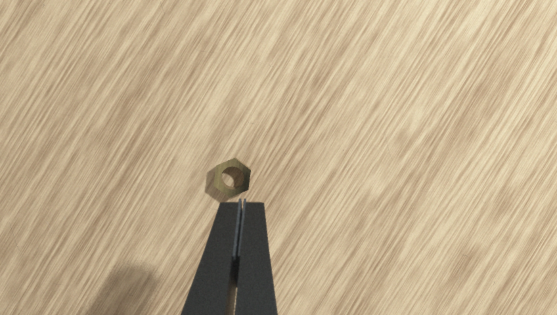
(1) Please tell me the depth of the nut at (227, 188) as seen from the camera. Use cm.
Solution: 18.8
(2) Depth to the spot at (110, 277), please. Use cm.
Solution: 19.5
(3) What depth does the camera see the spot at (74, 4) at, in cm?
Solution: 18.7
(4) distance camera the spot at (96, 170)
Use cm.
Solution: 19.2
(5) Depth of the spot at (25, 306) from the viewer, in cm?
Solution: 19.2
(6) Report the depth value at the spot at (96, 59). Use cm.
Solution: 18.9
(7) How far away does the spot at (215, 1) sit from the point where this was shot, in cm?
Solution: 19.3
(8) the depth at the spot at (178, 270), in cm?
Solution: 19.8
